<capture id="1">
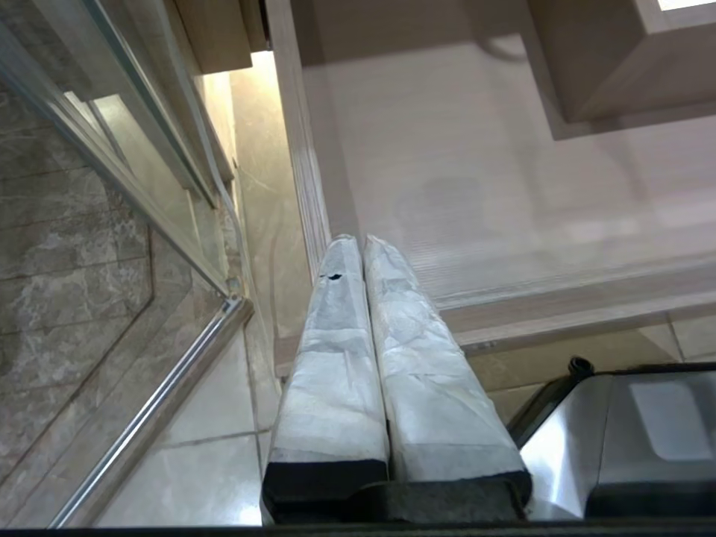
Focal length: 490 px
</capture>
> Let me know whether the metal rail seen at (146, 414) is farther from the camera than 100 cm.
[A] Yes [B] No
B
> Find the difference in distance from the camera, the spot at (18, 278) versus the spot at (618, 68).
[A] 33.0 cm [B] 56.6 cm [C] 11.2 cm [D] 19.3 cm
D
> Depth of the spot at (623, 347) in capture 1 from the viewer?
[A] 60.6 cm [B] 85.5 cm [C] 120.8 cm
A
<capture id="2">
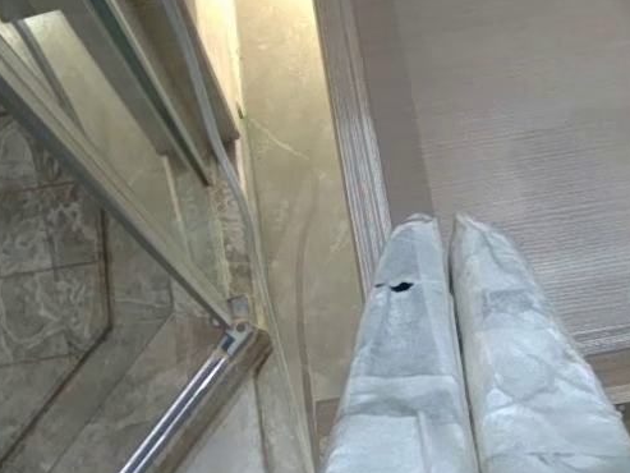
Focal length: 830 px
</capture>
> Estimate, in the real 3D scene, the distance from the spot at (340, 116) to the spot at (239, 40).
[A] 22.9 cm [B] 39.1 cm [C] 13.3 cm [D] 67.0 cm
B
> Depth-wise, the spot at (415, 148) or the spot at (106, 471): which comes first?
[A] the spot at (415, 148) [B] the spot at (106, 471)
A
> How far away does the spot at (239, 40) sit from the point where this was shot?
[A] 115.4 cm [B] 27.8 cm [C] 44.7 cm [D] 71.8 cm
D
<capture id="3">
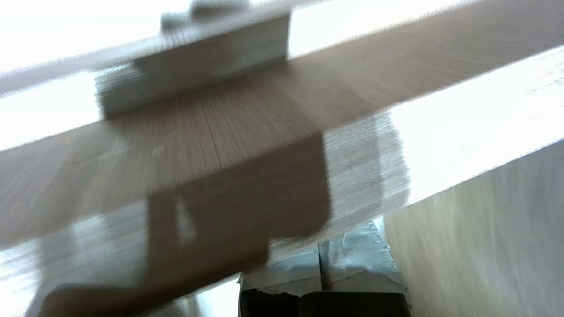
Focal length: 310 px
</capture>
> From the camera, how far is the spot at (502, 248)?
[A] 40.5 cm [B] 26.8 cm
A
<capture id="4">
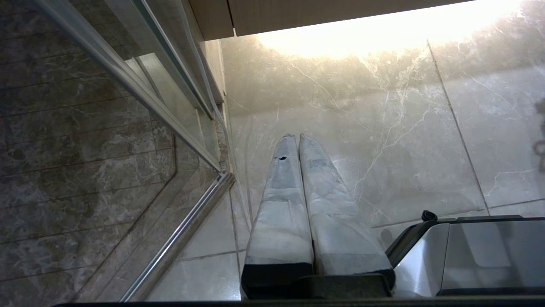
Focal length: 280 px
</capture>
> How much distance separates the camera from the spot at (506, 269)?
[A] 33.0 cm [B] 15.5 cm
A
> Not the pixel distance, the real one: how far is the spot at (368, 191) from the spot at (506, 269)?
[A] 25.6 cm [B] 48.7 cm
A
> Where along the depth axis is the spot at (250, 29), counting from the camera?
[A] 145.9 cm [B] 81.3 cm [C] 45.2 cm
C
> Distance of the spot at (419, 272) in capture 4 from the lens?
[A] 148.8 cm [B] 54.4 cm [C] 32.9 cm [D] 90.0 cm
C
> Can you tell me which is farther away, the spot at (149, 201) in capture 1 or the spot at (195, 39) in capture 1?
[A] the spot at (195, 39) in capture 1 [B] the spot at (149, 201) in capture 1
A
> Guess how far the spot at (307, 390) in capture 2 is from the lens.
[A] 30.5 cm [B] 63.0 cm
B
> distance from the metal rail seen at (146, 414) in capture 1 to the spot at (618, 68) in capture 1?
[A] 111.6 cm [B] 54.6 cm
B
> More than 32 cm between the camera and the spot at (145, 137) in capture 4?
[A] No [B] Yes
B
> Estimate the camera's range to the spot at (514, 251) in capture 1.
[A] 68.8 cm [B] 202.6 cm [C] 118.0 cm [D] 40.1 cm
D
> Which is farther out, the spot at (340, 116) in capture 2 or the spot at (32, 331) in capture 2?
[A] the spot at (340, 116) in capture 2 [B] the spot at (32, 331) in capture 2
B
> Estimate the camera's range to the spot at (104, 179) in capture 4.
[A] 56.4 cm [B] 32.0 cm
A
